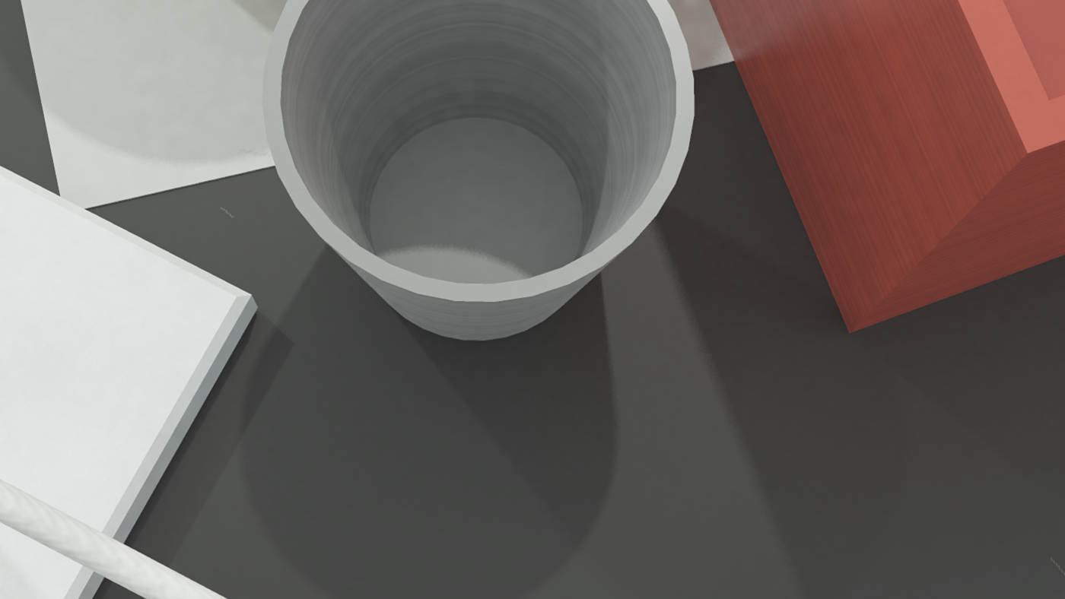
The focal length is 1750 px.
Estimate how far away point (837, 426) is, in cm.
36.4
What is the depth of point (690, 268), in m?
0.371
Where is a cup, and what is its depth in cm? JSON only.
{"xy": [478, 144], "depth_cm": 37.1}
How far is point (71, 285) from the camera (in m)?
0.350
